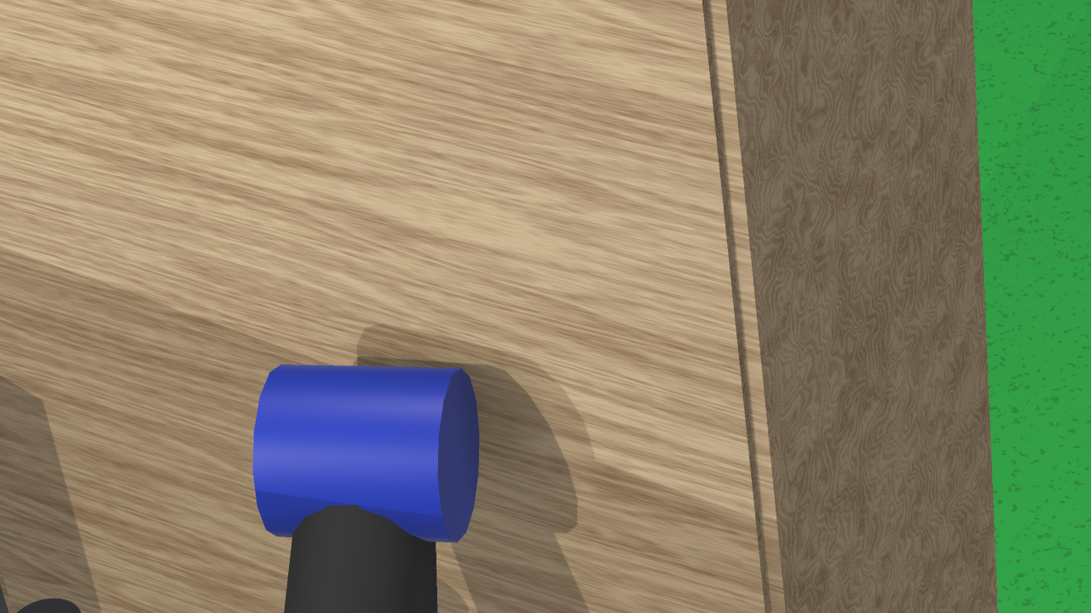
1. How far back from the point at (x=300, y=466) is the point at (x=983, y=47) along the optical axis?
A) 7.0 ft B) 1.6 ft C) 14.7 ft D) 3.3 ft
A
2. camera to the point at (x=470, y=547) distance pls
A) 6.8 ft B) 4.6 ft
B
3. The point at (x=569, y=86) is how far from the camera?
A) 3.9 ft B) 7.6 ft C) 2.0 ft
A
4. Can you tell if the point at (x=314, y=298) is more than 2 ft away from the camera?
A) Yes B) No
A
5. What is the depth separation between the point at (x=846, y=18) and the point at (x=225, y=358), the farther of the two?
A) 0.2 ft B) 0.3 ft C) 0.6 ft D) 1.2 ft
C
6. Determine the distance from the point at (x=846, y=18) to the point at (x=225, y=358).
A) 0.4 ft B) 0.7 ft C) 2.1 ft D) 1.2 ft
D
